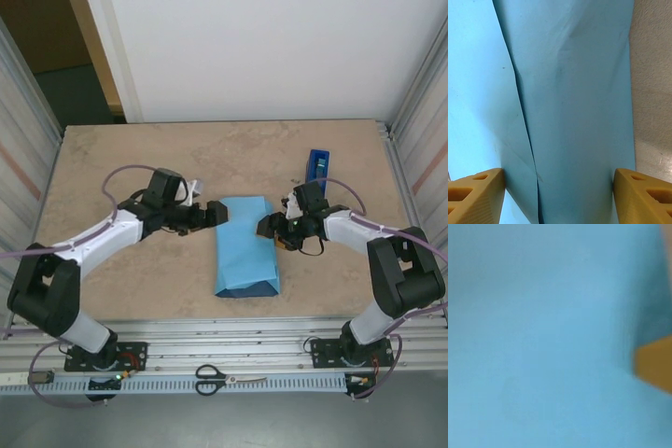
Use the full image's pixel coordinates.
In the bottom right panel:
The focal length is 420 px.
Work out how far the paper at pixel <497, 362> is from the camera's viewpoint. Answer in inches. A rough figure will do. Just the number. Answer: 6
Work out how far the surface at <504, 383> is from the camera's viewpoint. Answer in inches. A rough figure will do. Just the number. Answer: 6
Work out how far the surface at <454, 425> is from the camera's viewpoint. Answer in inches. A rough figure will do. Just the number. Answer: 5
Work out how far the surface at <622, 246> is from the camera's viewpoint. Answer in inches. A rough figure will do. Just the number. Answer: 8
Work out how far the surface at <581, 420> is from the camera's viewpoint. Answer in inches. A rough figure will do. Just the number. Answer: 7
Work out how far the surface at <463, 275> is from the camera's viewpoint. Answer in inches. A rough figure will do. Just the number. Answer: 6
